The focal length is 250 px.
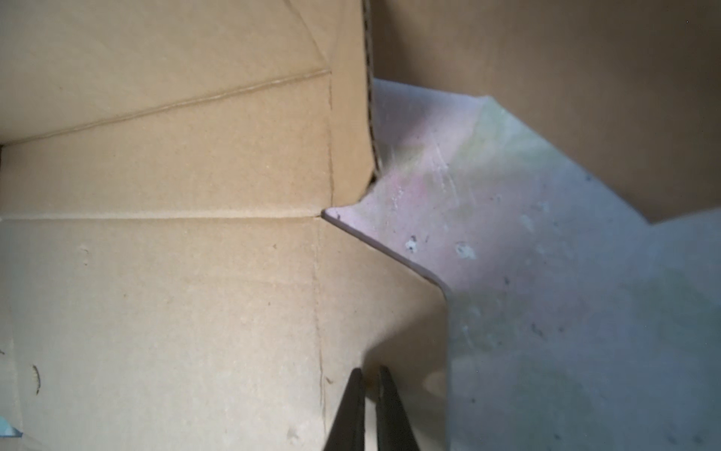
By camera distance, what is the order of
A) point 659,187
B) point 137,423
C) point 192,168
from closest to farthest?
point 659,187, point 192,168, point 137,423

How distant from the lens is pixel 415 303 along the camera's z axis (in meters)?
0.09

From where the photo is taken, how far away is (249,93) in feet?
0.34

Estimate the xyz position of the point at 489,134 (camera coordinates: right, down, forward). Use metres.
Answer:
(0.039, -0.030, 0.080)

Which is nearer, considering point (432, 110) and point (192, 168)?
point (432, 110)

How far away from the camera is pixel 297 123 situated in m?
0.10

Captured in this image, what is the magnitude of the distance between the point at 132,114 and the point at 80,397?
0.562 feet

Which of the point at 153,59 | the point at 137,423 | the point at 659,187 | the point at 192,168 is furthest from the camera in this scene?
the point at 137,423

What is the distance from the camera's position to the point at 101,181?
146 mm

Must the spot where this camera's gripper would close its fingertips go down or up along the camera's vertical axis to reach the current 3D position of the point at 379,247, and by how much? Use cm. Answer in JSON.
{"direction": "up", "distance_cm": 4.6}

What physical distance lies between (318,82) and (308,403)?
121 mm

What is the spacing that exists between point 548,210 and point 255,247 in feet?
0.36

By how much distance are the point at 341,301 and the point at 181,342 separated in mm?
93

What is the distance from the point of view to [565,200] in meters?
0.07

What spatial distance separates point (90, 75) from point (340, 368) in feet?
0.52

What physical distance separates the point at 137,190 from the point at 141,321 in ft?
0.22

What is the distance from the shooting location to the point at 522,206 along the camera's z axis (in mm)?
79

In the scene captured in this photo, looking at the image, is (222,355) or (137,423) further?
(137,423)

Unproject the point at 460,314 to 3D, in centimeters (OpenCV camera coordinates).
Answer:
(3.2, 2.5, 8.7)

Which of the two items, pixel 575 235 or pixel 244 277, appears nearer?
pixel 575 235

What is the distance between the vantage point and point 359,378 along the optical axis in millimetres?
86

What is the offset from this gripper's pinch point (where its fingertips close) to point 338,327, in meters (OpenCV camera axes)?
(-0.010, -0.017, 0.007)

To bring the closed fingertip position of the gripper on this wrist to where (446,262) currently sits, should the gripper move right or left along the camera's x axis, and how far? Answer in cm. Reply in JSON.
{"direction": "right", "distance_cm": 2.8}

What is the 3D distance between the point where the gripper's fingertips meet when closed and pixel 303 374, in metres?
0.03

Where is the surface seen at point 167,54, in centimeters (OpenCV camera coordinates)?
(-7.5, -6.4, 9.5)

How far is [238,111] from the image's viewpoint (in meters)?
0.11

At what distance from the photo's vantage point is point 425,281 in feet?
0.29
